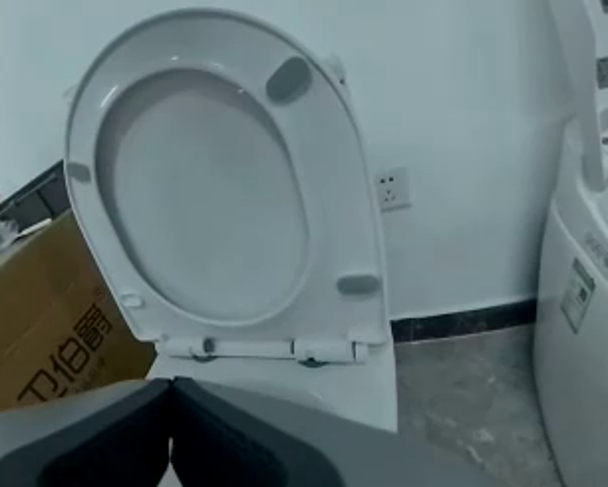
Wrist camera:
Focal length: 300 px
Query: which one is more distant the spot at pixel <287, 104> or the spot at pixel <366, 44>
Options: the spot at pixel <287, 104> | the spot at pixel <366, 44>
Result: the spot at pixel <366, 44>
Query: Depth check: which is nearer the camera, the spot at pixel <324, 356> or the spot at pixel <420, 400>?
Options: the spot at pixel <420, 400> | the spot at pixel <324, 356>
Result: the spot at pixel <324, 356>
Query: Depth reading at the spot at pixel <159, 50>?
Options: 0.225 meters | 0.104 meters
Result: 0.225 meters
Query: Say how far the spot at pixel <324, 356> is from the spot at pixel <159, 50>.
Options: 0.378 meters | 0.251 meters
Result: 0.378 meters
